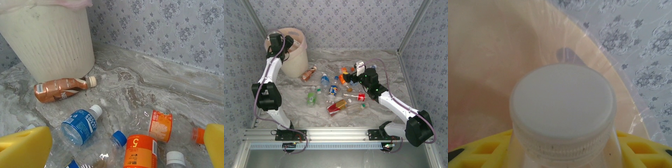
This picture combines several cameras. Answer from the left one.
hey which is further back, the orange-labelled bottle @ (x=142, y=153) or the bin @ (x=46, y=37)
the bin
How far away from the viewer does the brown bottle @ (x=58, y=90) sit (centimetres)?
41.3cm
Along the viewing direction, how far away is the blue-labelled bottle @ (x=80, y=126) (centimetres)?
30.4cm
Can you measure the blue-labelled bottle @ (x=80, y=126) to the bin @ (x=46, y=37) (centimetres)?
22.2cm
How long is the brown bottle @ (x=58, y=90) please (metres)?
0.164m
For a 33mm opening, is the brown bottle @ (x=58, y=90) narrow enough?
no
